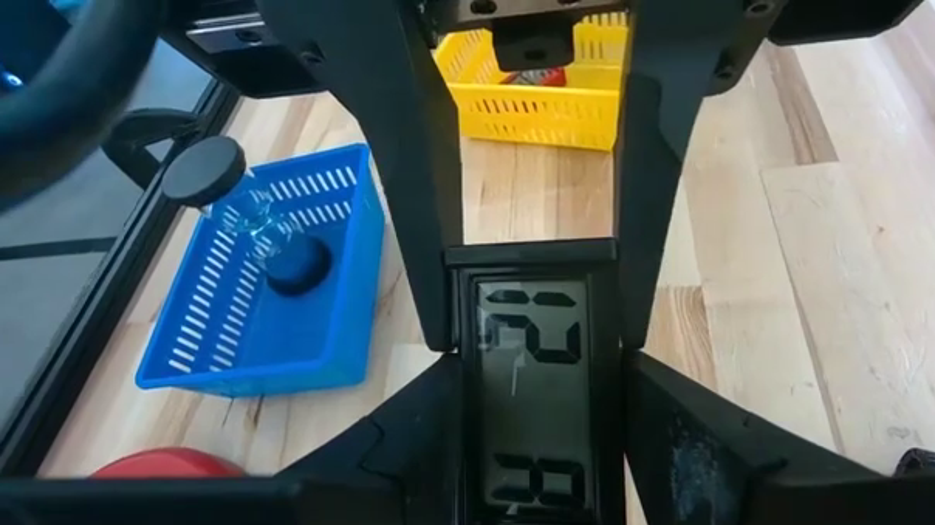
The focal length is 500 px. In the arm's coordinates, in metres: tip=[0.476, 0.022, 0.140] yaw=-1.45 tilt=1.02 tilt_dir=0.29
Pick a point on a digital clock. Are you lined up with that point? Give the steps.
Digital clock: pixel (531, 406)
Going straight down, the gripper lands at: (545, 371)
Gap right in the image ≈ -0.002 m
Gap up in the image ≈ -0.012 m
Image right, in the arm's axes = (cos(yaw), sin(yaw)) = (cos(-1.45), sin(-1.45)) = (0.121, -0.993)
Image up, in the arm's axes = (-sin(yaw), cos(yaw)) = (0.993, 0.121)
Move = gap right × image right + gap up × image up = -0.002 × (0.121, -0.993) + (-0.012) × (0.993, 0.121) = (-0.012, 0.001) m
Goal = tip + move = (0.476, 0.022) + (-0.012, 0.001) = (0.464, 0.023) m
Distance to move = √((-0.012)² + 0.001²) = 0.012 m
Lined up (within 0.02 m)? 0.012 < 0.02, so yes
